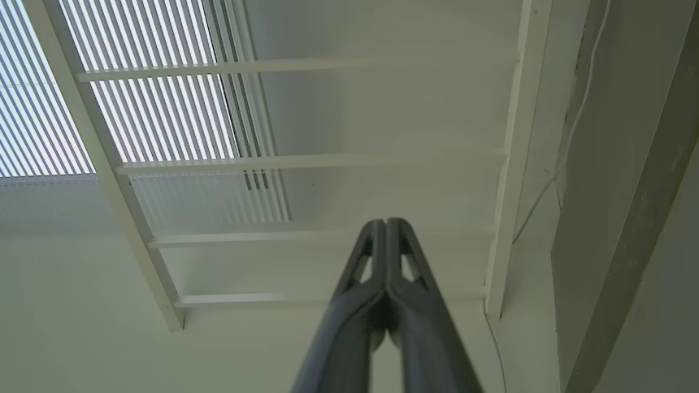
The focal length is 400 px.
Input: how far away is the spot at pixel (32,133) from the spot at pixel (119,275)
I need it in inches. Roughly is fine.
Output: Around 18 in.
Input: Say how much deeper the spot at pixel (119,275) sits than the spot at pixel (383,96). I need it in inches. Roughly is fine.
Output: Around 8 in.
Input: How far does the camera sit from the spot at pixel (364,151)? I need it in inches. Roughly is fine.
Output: Around 41 in.
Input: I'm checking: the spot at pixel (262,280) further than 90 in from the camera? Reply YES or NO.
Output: NO.
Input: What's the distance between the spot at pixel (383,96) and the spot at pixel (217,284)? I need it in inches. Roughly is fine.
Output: Around 26 in.
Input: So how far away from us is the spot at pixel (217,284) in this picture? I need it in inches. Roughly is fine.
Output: Around 43 in.
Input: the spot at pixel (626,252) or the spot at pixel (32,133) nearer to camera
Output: The spot at pixel (626,252).
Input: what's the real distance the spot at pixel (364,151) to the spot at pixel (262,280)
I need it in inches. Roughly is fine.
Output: Around 17 in.
